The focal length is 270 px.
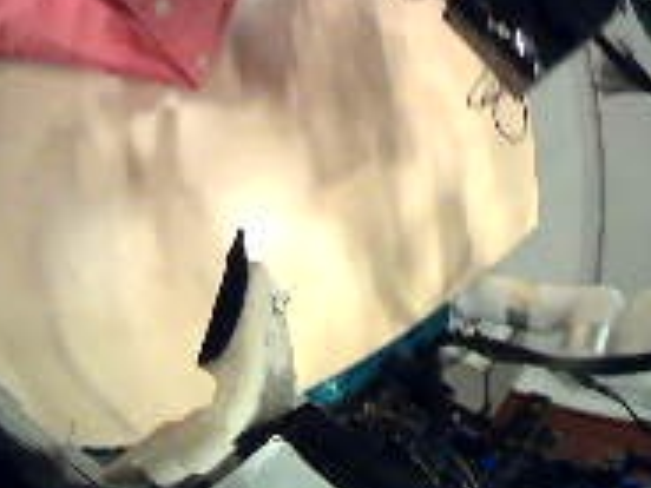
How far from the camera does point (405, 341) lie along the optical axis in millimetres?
484

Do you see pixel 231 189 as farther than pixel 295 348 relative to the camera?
No

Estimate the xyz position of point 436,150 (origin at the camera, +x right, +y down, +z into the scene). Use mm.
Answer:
(168, -137, 365)

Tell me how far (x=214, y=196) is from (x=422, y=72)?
0.33 metres

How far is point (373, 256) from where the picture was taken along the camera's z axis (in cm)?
34.4

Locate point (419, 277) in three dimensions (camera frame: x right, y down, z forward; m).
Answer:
(0.136, 0.055, 0.395)

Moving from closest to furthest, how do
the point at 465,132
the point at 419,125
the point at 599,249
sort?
the point at 419,125 < the point at 465,132 < the point at 599,249

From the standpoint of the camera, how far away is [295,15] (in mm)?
222

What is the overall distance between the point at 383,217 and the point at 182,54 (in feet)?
0.94

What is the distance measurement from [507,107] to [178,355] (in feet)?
2.38

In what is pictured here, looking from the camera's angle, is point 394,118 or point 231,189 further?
point 394,118

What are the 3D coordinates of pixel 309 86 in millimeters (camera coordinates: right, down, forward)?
(-23, -163, 253)

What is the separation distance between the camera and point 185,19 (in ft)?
0.58

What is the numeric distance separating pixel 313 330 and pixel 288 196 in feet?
0.52

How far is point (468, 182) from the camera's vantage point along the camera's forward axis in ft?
1.38

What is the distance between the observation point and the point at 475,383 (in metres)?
1.10

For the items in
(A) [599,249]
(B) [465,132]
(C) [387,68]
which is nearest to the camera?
(C) [387,68]

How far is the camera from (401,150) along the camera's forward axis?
13.06 inches

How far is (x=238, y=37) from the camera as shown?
206mm

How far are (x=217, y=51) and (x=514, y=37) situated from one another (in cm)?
24.7

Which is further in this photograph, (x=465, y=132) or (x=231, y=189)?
(x=465, y=132)

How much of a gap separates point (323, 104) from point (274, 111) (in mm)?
58

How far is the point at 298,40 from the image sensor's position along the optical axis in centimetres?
23.3
